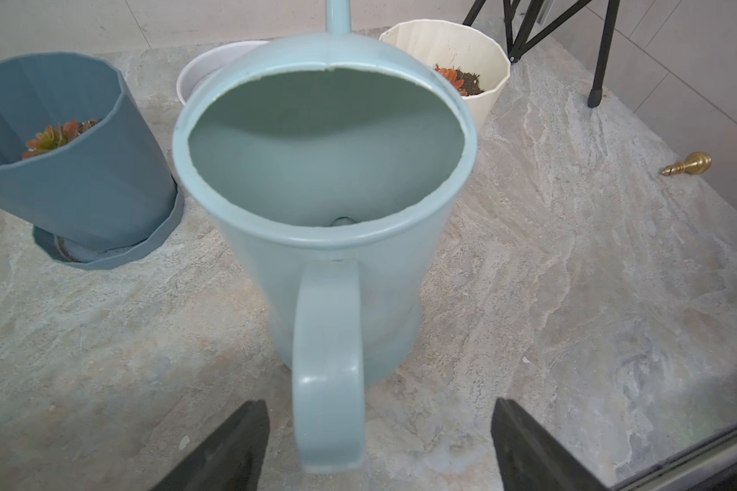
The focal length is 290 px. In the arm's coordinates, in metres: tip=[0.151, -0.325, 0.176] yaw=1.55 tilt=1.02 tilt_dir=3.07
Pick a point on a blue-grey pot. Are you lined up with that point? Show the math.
Blue-grey pot: pixel (93, 192)
Where the gripper would land if it went straight down: (363, 424)
Gap right in the image ≈ -0.221 m
Gap up in the image ≈ 0.145 m
Image right, in the arm's axes = (cos(yaw), sin(yaw)) = (cos(1.55), sin(1.55)) = (0.021, 1.000)
Image up, in the arm's axes = (-sin(yaw), cos(yaw)) = (-1.000, 0.021)
Move = gap right × image right + gap up × image up = -0.221 × (0.021, 1.000) + 0.145 × (-1.000, 0.021) = (-0.150, -0.218) m
Target = tip + move = (0.151, -0.325) + (-0.150, -0.218) = (0.001, -0.543) m
Distance to move = √((-0.150)² + (-0.218)²) = 0.265 m
Lined up (within 0.02 m)? 0.265 ≥ 0.02, so no
